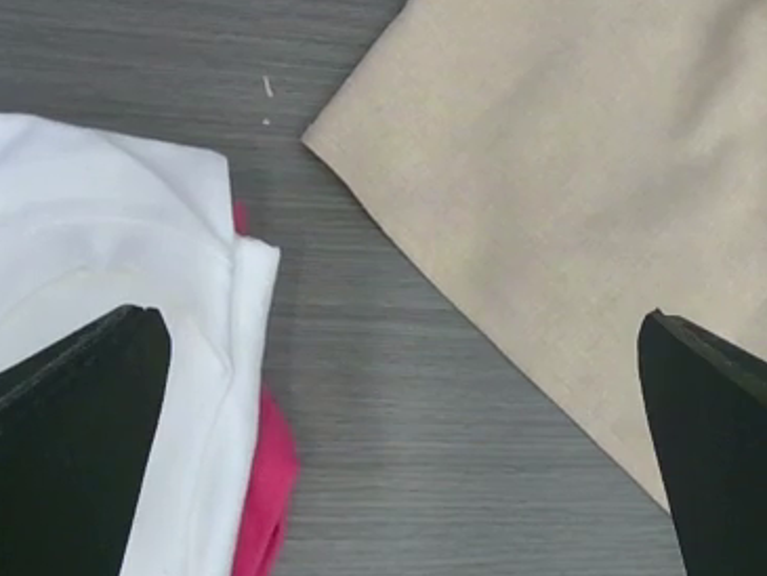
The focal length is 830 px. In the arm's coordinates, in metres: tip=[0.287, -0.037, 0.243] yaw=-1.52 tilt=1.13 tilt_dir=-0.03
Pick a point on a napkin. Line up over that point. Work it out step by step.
Napkin: at (671, 76)
Going straight down, the gripper lands at: (320, 393)
Offset right in the image ≈ 0.178 m
Offset up in the image ≈ 0.161 m
Image right, in the arm's axes = (cos(yaw), sin(yaw)) = (cos(-1.52), sin(-1.52)) = (0.051, -0.999)
Image up, in the arm's axes = (-sin(yaw), cos(yaw)) = (0.999, 0.051)
Move = offset right · image right + offset up · image up = 0.178 · (0.051, -0.999) + 0.161 · (0.999, 0.051) = (0.170, -0.170) m
Target = tip + move = (0.287, -0.037) + (0.170, -0.170) = (0.457, -0.207) m
Length of the move = √(0.170² + (-0.170)²) = 0.240 m
Lined up before moving (within 0.02 m)? 0.240 ≥ 0.02, so no
